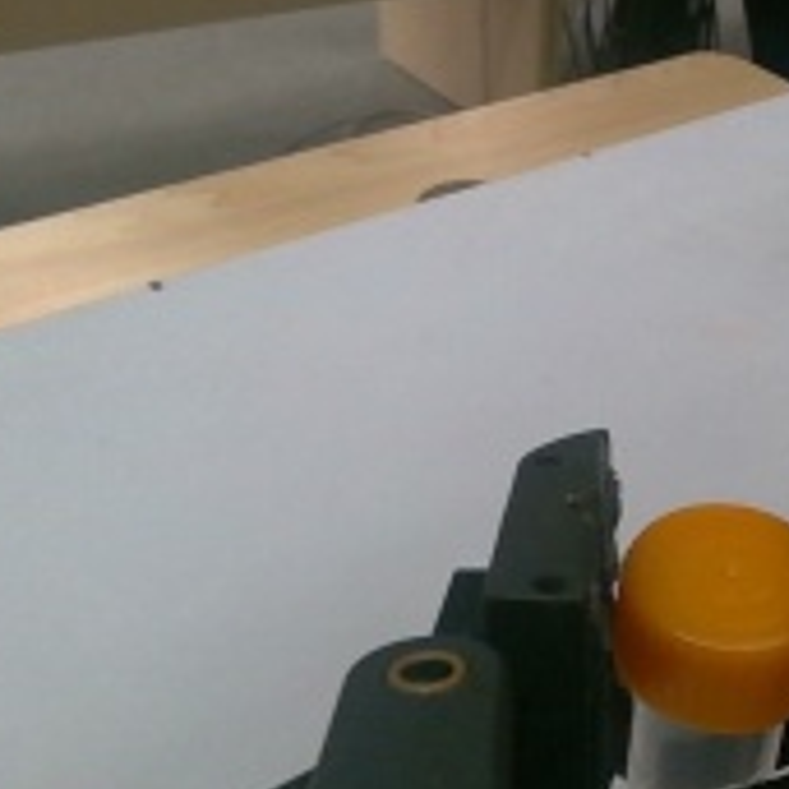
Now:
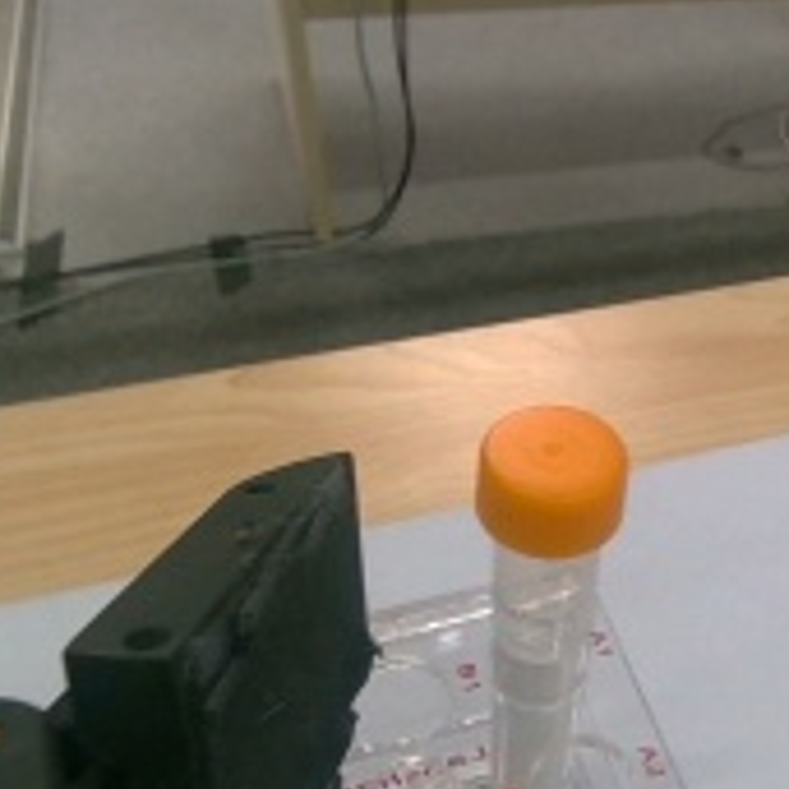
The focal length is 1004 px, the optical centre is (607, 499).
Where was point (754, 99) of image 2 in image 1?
[316, 119]
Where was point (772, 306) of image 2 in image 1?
[116, 219]
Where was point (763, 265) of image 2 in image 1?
hidden
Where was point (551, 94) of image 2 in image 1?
[101, 144]
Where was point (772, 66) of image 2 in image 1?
[331, 86]
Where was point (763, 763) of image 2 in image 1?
[2, 560]
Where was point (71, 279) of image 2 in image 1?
out of view
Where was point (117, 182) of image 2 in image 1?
out of view
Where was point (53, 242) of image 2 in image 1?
out of view
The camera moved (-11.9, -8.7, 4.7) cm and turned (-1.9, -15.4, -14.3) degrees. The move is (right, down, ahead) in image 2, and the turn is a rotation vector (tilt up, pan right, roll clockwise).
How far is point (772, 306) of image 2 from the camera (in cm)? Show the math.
Same point in image 1: (116, 219)
Lens distortion: small
Without the rotation = (116, 219) rotated by (1.9, 15.4, 14.3) degrees = (492, 133)
Shift in x = 492 - 772 = -280 px
Pixels from centre = 492 - 607 = -115 px
Depth = (focal length · move right - pixels from centre · move ahead) / shift = (1004 · (-11.9) - (-115) · 4.7) / (-280) = (-11947.6 - (-540.5)) / (-280) = -11407.1 / (-280) = 40.7 cm
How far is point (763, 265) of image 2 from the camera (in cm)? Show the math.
Same point in image 1: hidden, so can't triangulate
Depth ≈ 157.4 cm
